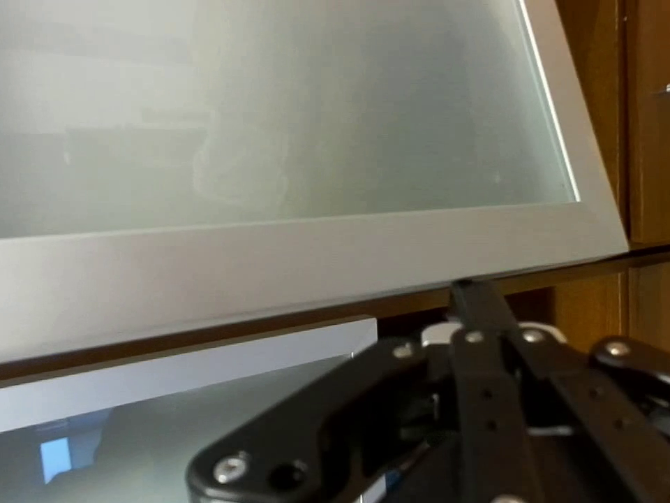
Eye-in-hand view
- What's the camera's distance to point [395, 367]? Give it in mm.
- Maybe 112mm.
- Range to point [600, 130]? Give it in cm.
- The camera is 56.3cm from point [600, 130].
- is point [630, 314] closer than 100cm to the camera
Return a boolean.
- True
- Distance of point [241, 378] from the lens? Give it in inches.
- About 14.0in.
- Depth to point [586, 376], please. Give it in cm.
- Maybe 9.8cm.
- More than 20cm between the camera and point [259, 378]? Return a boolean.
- True
